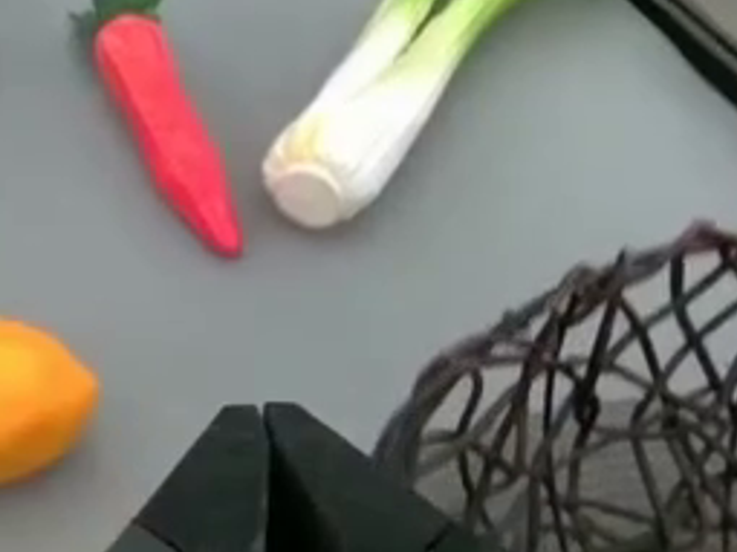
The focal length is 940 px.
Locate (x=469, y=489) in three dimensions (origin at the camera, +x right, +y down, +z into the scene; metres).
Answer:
(0.025, 0.058, 0.263)

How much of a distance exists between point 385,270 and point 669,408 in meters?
0.133

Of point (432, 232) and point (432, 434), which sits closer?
point (432, 434)

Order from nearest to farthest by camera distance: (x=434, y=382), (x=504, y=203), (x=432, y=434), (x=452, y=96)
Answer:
(x=434, y=382), (x=432, y=434), (x=504, y=203), (x=452, y=96)

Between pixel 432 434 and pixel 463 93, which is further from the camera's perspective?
pixel 463 93

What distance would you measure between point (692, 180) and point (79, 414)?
0.307 metres

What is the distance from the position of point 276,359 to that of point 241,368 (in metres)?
0.014

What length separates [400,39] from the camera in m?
0.468

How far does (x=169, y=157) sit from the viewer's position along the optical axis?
40.3cm

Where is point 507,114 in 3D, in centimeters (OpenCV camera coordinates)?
(6.5, -8.0, 48.6)

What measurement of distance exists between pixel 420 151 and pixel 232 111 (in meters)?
0.093

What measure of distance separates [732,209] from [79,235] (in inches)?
11.40

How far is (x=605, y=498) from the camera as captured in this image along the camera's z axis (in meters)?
0.313

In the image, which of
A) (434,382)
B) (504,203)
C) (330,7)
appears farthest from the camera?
(330,7)

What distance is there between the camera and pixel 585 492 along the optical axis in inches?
12.13

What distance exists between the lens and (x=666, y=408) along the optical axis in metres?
0.307

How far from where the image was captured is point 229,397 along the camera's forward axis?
347mm

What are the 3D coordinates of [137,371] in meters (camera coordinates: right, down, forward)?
(-0.088, 0.037, 0.348)

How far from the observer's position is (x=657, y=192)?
0.461 m

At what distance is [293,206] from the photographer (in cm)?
40.3

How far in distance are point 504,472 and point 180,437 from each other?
0.121 metres

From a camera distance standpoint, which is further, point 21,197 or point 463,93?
point 463,93

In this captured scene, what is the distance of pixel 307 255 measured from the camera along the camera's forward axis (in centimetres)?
40.1
